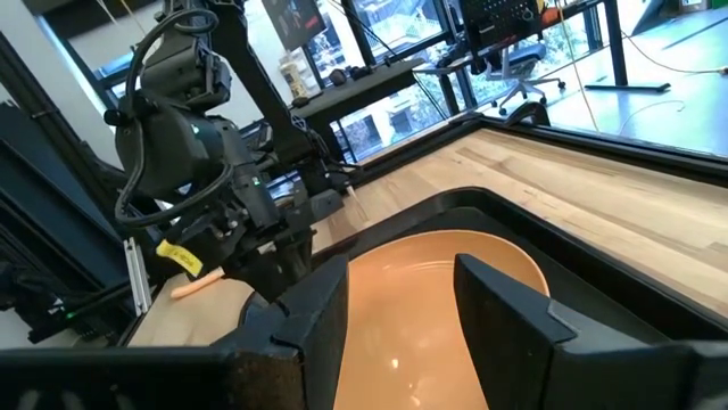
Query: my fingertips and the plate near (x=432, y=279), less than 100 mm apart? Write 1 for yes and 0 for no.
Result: 0
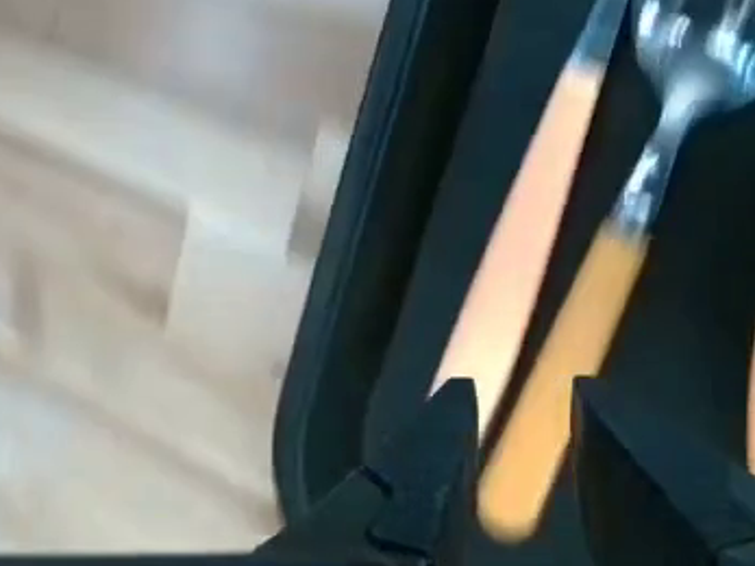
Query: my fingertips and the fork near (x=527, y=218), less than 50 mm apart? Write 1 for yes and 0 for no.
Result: 0
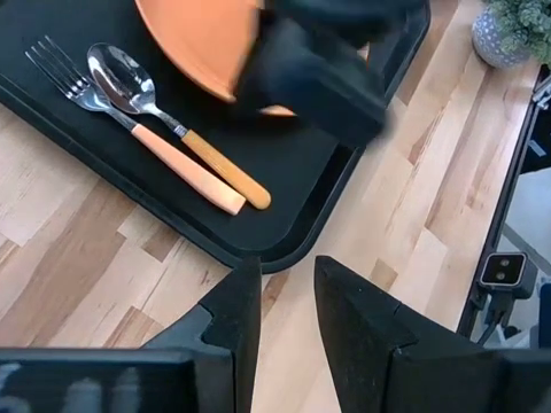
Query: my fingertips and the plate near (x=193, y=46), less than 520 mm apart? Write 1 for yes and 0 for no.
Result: 1
